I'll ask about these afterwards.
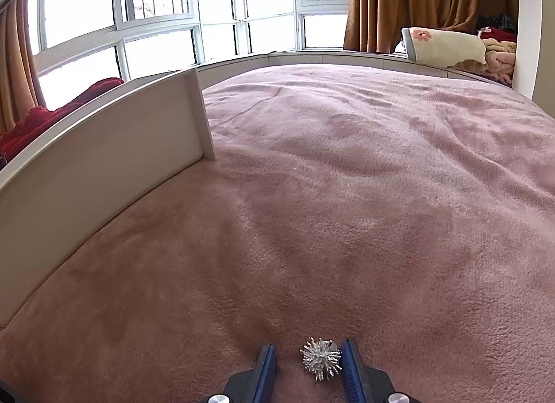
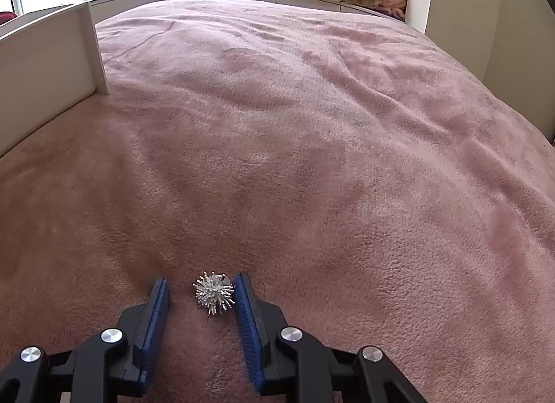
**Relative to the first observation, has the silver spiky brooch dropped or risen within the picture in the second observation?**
risen

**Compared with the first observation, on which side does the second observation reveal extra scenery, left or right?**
right

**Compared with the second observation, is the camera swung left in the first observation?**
yes

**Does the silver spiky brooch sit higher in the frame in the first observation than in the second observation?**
no

